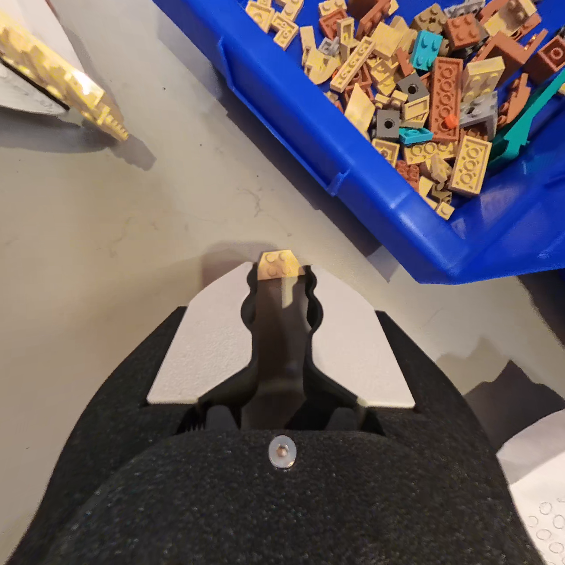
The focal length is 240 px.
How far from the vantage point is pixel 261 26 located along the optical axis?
0.145m

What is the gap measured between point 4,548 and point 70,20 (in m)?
0.313

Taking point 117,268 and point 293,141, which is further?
point 117,268

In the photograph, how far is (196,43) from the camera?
0.121 m

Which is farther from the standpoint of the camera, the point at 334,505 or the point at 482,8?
the point at 482,8

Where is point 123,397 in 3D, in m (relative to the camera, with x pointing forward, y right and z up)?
(0.063, -0.041, -0.029)

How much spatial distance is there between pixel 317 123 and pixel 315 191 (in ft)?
0.169

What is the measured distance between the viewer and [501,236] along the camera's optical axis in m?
0.093

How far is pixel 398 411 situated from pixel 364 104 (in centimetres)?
15.7

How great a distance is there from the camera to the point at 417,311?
5.84 inches

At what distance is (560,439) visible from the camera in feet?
0.343

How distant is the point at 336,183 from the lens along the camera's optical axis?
0.108 m

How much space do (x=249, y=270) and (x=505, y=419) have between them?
176 mm

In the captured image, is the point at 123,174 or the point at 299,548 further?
the point at 123,174

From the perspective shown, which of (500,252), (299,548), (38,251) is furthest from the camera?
(38,251)

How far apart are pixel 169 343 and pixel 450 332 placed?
0.155 metres

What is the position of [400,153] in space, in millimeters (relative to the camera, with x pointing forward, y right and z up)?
(148, 72, 79)

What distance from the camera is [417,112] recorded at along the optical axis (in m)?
0.140

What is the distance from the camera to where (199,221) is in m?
0.148

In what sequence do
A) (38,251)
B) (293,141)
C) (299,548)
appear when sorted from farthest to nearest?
1. (38,251)
2. (293,141)
3. (299,548)

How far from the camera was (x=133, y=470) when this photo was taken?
4.7 cm

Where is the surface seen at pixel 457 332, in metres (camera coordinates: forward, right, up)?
(0.148, 0.107, -0.031)
